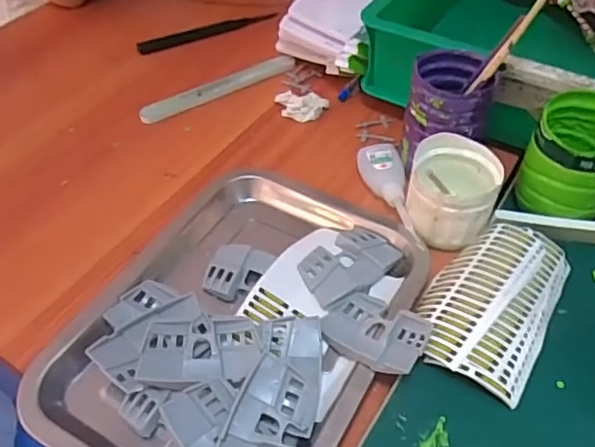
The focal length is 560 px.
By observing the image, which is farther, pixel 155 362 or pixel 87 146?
pixel 87 146

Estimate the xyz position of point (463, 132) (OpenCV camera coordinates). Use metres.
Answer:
(0.124, -0.068, 0.422)

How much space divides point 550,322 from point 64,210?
36.8cm

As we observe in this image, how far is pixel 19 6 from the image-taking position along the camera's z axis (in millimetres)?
838

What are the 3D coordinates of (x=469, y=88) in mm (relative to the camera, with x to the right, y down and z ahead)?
(132, -103, 432)

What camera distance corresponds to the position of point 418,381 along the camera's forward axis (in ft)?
1.11

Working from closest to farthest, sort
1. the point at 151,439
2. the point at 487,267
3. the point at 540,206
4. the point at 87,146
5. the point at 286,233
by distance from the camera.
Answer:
the point at 151,439, the point at 487,267, the point at 540,206, the point at 286,233, the point at 87,146

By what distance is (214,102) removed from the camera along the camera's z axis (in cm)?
54.7

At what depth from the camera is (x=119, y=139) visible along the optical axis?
0.52 meters

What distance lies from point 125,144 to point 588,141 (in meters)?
0.38

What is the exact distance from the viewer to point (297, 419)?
0.33 metres

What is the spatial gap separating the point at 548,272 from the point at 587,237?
0.06m

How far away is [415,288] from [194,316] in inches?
5.98

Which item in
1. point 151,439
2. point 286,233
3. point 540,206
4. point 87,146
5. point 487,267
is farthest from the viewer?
point 87,146

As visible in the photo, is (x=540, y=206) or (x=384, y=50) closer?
(x=540, y=206)

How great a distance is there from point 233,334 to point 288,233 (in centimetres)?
11.9

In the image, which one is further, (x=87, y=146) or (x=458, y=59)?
(x=87, y=146)

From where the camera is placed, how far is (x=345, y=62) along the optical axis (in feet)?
1.73

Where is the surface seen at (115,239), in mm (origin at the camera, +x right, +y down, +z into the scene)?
(-141, 12, 435)

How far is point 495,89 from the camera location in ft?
1.54

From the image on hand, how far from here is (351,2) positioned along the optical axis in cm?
54.9

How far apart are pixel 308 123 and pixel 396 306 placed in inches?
8.79

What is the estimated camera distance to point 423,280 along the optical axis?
1.295ft
